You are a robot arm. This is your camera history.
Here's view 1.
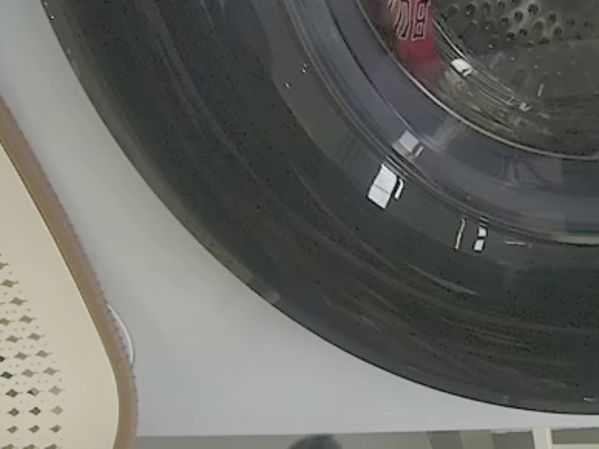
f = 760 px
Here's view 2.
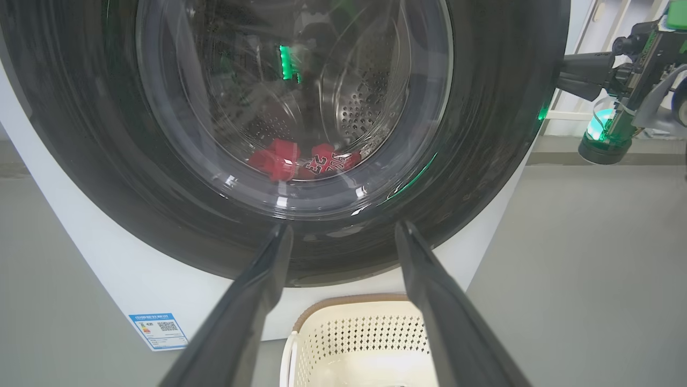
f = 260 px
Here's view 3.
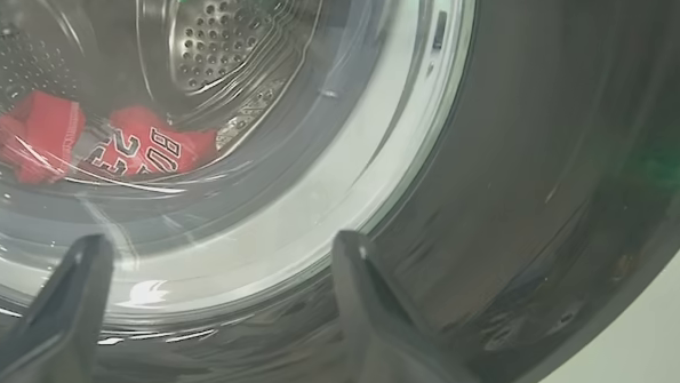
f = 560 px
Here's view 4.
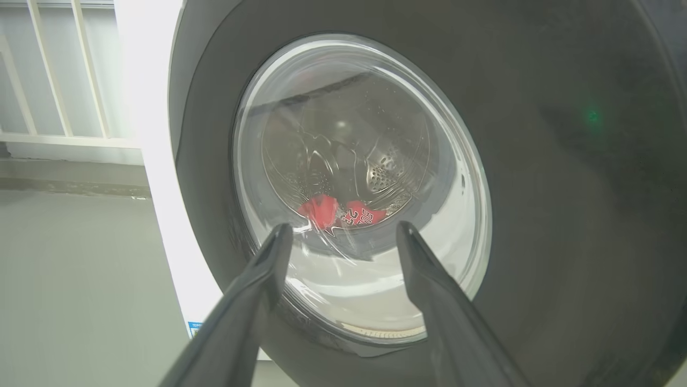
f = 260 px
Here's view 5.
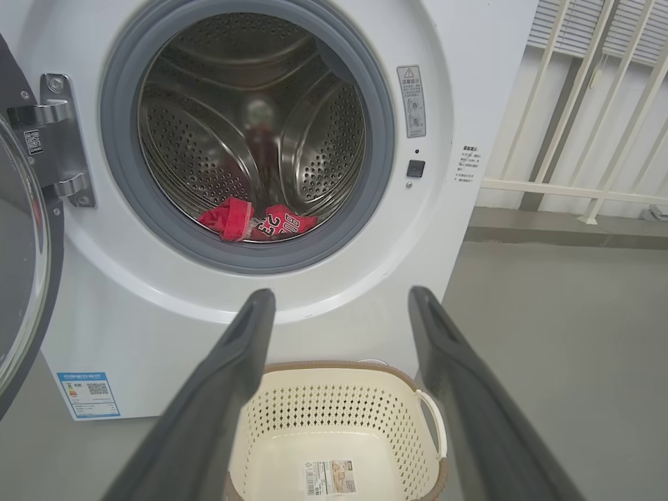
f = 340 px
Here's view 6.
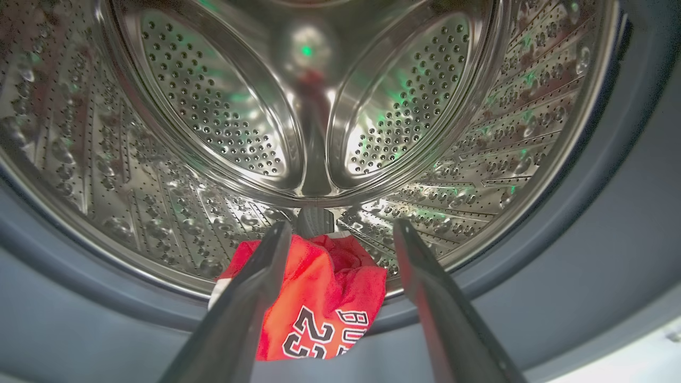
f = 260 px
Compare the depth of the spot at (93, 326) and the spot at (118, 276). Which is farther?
spot at (118, 276)
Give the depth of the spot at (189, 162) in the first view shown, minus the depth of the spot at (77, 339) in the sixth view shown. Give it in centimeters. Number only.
27.6
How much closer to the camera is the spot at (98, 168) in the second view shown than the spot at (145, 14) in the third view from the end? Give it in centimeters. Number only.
5.4
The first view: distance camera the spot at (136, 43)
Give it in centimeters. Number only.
40.2
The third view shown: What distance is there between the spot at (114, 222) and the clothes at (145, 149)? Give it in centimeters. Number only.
6.4
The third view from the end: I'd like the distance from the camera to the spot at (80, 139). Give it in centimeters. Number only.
101.9
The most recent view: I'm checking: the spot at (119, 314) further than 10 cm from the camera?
Yes.
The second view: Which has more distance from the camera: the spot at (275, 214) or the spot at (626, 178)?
spot at (626, 178)
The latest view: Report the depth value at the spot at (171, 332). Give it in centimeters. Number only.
17.3
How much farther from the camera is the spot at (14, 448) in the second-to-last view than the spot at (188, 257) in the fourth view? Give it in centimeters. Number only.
6.7
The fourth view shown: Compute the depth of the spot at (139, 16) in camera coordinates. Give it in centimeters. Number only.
29.7
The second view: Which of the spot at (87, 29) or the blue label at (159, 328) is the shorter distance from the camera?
spot at (87, 29)
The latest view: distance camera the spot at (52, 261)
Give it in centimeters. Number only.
15.7
